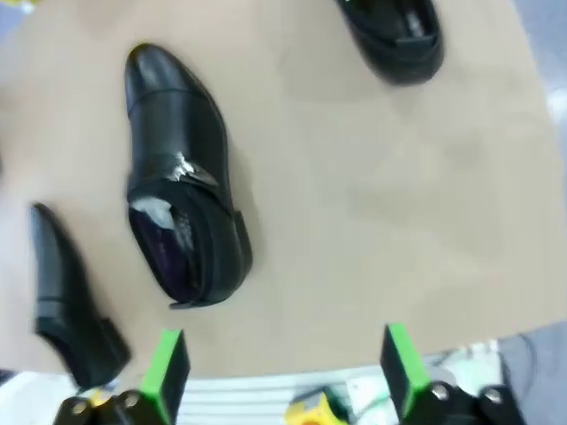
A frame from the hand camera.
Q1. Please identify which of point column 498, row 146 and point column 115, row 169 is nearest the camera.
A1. Point column 498, row 146.

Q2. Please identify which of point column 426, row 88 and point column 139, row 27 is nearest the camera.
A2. Point column 426, row 88.

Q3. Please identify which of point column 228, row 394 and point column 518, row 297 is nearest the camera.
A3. Point column 518, row 297.

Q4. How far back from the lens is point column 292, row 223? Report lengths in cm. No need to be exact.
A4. ~36 cm.

